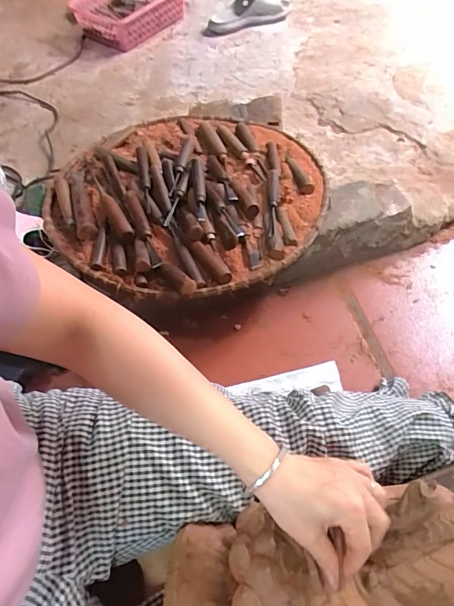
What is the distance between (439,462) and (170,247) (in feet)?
1.722

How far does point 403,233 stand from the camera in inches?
31.87

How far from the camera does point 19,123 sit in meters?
1.093

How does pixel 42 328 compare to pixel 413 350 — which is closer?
pixel 42 328

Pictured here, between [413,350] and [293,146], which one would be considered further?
[293,146]

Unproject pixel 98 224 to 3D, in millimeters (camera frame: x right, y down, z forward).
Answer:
(-223, -129, 746)

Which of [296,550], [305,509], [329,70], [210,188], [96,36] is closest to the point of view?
[305,509]

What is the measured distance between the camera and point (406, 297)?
2.517 ft

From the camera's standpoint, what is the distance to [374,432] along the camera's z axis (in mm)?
501

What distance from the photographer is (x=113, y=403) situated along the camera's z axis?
1.546ft

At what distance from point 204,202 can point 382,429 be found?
47.3 cm

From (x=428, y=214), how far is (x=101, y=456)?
744 millimetres

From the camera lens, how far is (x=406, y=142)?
1.026 m

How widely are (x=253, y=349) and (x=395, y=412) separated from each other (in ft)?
0.898

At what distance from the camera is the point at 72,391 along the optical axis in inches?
19.26

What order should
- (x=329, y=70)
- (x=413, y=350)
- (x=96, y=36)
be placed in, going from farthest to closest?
(x=96, y=36) → (x=329, y=70) → (x=413, y=350)

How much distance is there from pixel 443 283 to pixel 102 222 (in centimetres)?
63.7

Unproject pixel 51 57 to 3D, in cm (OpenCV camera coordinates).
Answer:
(-49.8, -68.2, 129.2)

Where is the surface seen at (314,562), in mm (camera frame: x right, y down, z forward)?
(78, 228, 328)

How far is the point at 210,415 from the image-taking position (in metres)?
0.342

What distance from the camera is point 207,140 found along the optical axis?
0.928m

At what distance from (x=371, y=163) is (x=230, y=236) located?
469 millimetres

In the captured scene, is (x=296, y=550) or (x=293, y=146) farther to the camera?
(x=293, y=146)
